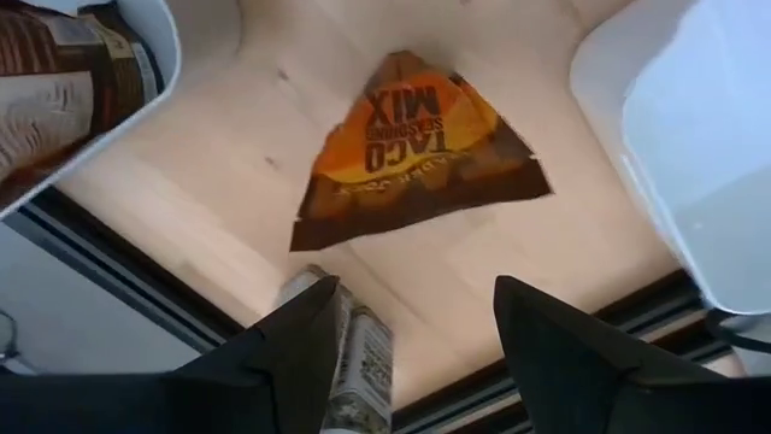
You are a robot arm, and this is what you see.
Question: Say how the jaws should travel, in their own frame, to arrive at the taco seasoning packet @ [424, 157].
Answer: 0.2 cm right, 3.0 cm up and 3.8 cm forward

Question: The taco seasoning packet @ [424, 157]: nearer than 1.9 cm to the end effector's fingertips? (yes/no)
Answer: no

